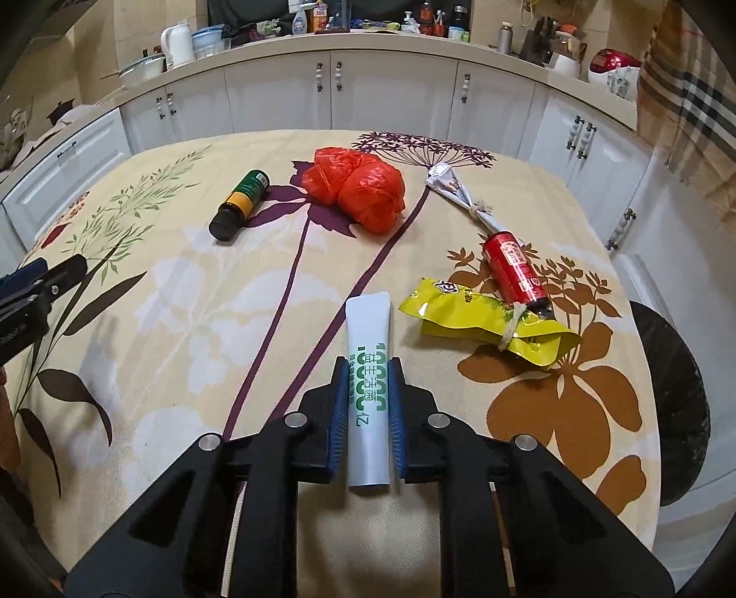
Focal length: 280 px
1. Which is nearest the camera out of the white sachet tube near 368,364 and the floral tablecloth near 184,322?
The white sachet tube
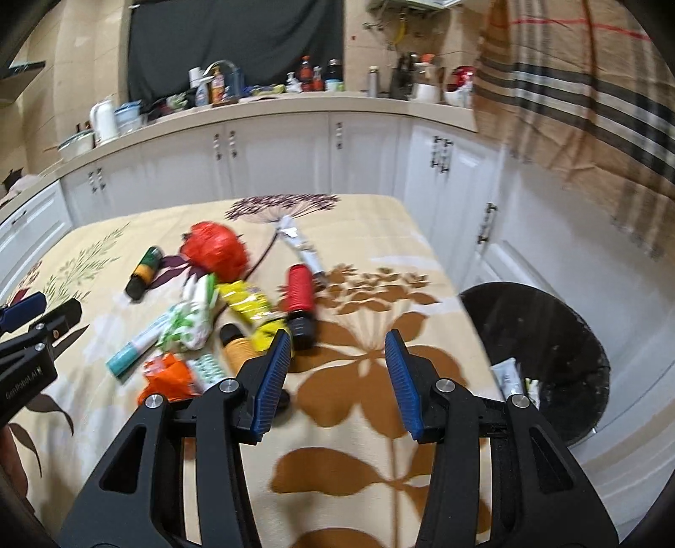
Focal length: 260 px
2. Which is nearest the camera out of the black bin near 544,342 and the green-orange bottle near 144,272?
The green-orange bottle
